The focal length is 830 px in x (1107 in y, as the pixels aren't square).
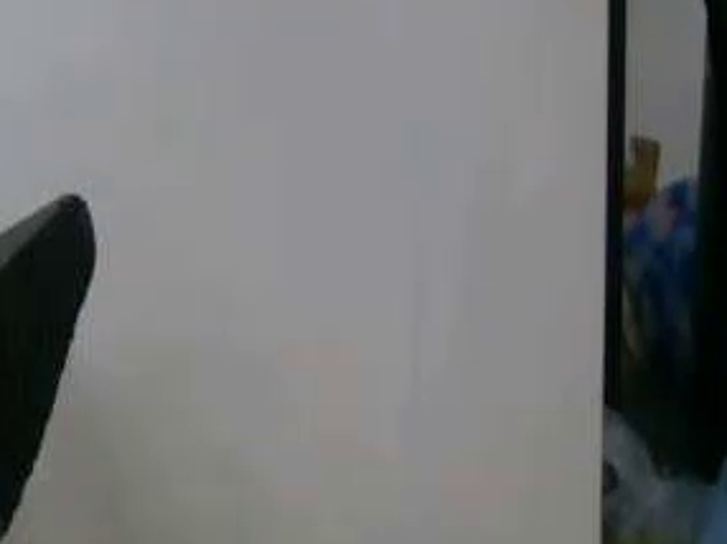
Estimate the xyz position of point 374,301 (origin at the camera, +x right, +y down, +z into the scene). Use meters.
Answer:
(0.006, 0.012, 0.503)

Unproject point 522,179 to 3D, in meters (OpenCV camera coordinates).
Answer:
(0.096, -0.044, 0.506)

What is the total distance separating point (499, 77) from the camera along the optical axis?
495 millimetres

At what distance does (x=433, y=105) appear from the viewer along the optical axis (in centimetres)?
49.1

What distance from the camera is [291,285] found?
1.621 feet

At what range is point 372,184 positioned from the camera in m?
0.49

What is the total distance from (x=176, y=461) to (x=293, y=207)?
5.29 inches

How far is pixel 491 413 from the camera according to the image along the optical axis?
525 millimetres

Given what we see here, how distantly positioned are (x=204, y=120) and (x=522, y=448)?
24.9cm

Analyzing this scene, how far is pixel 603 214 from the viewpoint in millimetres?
519

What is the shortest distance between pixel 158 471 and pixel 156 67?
0.590ft

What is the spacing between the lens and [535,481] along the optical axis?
1.756 ft

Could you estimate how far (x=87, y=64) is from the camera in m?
0.46

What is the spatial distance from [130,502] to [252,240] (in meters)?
0.14

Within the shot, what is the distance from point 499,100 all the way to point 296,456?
0.20 metres

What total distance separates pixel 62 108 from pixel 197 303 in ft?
0.37

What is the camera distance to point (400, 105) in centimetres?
48.8

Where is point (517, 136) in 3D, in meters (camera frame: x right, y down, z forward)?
(0.093, -0.063, 0.501)
